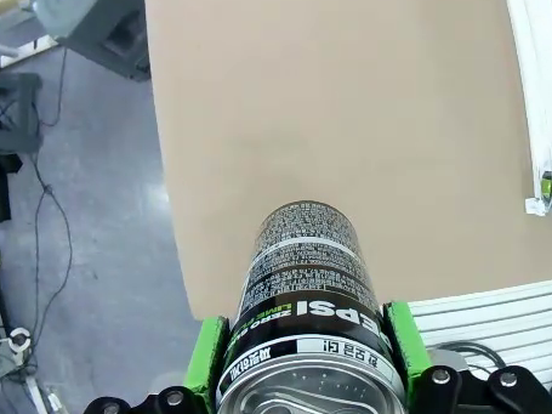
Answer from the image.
**Question:** What is the distance between the spot at pixel x=10, y=96 and the spot at pixel x=340, y=408, measured point to point? (in feet)
**Answer:** 6.6 ft.

**Question:** What is the depth value of the spot at pixel x=142, y=153? (in feet)
**Answer:** 5.2 ft.

**Question:** Could you estimate how much farther the spot at pixel x=68, y=162 is from the camera than the spot at pixel x=169, y=128? (in feet)
**Answer:** 3.6 ft.

**Question:** What's the distance to the spot at pixel x=10, y=96 from the camera position? (in feet)
**Answer:** 5.4 ft.

